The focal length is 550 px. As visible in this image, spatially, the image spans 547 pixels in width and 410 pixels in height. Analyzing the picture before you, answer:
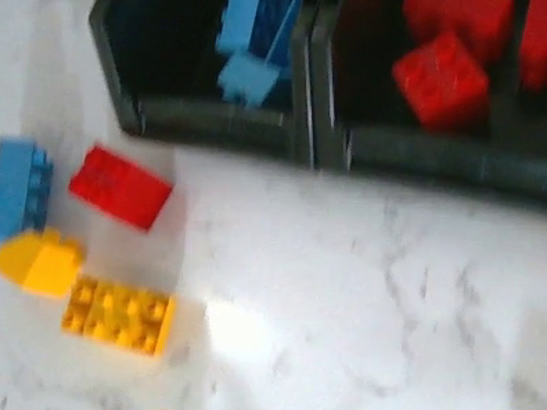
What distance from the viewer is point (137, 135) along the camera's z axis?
1.017ft

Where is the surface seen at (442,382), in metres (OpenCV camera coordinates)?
(0.075, 0.079, 0.233)

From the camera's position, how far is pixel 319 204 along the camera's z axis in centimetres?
28.6

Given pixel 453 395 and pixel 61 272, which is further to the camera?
pixel 61 272

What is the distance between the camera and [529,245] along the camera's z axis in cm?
23.7

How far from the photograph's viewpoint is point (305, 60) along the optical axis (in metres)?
0.228

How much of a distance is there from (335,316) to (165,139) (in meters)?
0.132

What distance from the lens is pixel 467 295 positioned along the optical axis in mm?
241

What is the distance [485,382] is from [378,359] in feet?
0.159

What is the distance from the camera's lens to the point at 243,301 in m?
0.284

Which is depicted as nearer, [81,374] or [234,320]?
[234,320]

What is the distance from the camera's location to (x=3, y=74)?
1.375 feet

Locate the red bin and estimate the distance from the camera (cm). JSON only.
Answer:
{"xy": [450, 153], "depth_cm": 22.2}

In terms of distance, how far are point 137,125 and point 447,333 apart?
7.58 inches

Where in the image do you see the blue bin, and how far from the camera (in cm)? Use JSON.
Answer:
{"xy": [208, 118], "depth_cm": 28.1}

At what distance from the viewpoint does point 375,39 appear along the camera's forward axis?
255mm

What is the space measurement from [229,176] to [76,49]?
16.7cm

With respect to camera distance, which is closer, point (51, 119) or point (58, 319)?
point (58, 319)

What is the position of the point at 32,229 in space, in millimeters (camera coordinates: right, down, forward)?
(-140, 15, 333)
